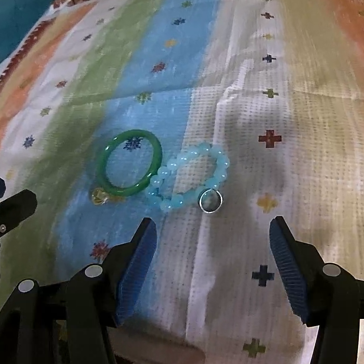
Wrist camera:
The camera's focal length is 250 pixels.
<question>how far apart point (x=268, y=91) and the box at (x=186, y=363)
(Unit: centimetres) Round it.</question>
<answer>25 cm</answer>
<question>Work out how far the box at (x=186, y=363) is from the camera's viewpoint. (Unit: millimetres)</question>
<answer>129 mm</answer>
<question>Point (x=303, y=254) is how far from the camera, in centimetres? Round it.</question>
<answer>8 cm</answer>
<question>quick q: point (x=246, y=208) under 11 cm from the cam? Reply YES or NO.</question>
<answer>NO</answer>
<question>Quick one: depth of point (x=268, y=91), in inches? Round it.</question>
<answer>9 in</answer>
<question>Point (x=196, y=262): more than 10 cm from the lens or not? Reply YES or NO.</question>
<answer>YES</answer>
